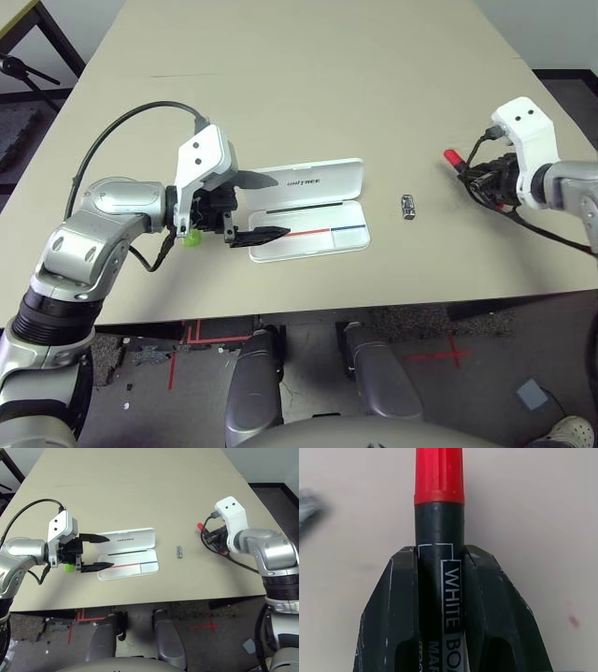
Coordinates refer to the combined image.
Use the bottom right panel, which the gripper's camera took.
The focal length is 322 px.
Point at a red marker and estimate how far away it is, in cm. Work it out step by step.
Position in the image: (439, 458)
Opposite edges: (417, 553), (463, 553)
Apparent size = 463 - 417 = 46 px
Real size ≈ 1.6 cm
Distance = focal length × real size / apparent size = 322 × 1.6 / 46 = 11.2 cm
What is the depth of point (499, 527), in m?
0.19
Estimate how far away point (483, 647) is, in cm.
8.0
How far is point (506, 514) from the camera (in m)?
0.19
